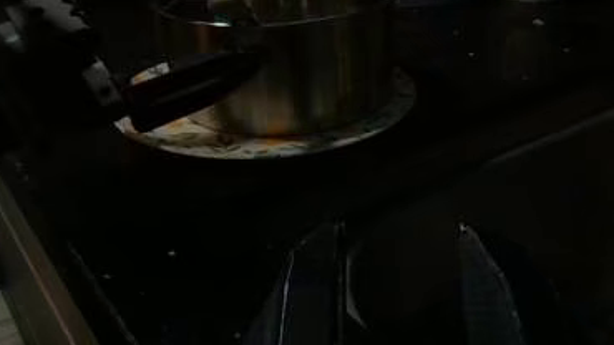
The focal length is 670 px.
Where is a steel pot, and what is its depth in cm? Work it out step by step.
Pixel: (344, 30)
Edge pixels: (163, 47), (390, 47)
Size in pixels = 390 − 163 = 227 px
Physical size ≈ 13.3 cm
Distance from the camera = focal length × physical size / size in pixels = 670 × 13.3 / 227 = 39.3 cm
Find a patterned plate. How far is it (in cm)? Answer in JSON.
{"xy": [186, 138], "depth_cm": 38.2}
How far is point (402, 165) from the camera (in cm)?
40.5
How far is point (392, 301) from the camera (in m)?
0.401
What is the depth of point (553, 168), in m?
0.476
